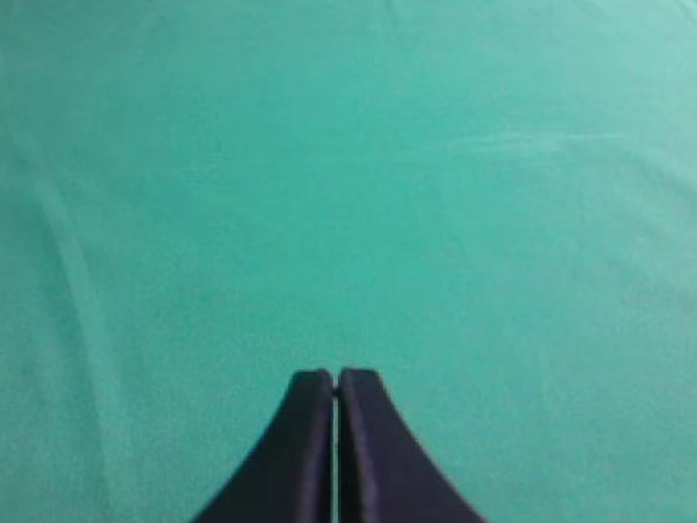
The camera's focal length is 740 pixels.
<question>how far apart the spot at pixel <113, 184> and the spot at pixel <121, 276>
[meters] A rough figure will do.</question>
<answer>Close to 0.07m.</answer>
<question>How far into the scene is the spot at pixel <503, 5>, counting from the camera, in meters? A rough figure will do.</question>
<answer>Estimated at 0.49m.</answer>
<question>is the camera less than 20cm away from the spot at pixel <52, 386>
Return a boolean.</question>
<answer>False</answer>
